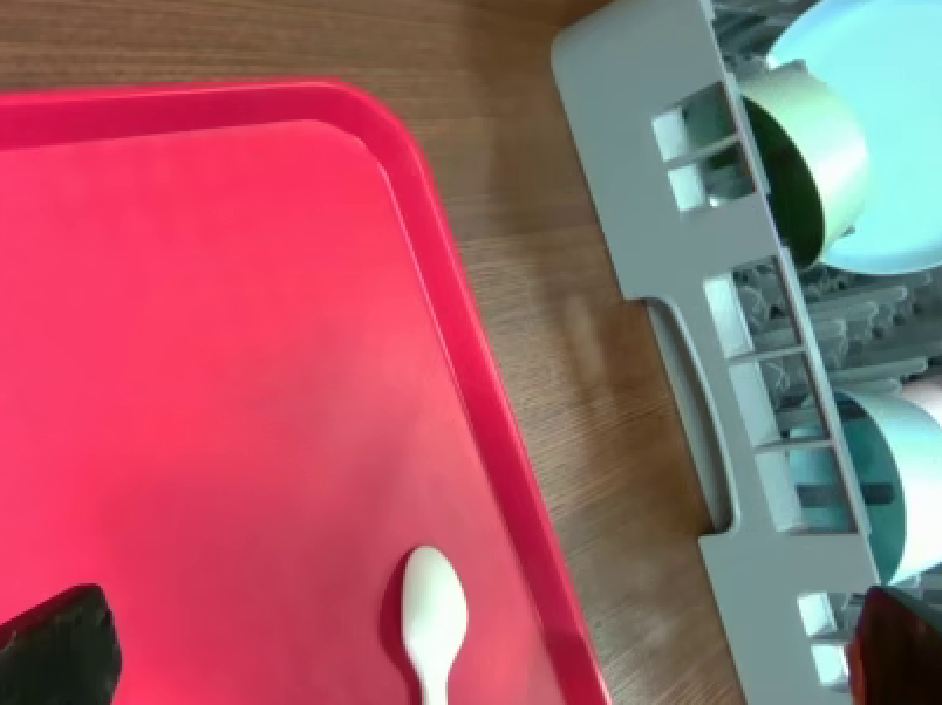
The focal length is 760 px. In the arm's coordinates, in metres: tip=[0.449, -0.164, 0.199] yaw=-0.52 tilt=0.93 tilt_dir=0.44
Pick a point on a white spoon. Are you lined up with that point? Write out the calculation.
White spoon: at (434, 603)
Going straight down, the gripper lands at: (103, 576)
Offset right in the picture ~ 0.130 m
Offset up in the picture ~ -0.011 m
Picture right, in the arm's axes = (cos(yaw), sin(yaw)) = (cos(-0.52), sin(-0.52)) = (0.868, -0.497)
Picture up, in the arm's axes = (-sin(yaw), cos(yaw)) = (0.497, 0.868)
Move = offset right * picture right + offset up * picture up = 0.130 * (0.868, -0.497) + (-0.011) * (0.497, 0.868) = (0.107, -0.074) m
New position = tip + move = (0.449, -0.164) + (0.107, -0.074) = (0.556, -0.238) m
Distance to move = sqrt(0.107**2 + (-0.074)**2) = 0.130 m
Lined up (within 0.02 m)? 0.130 >= 0.02, so no
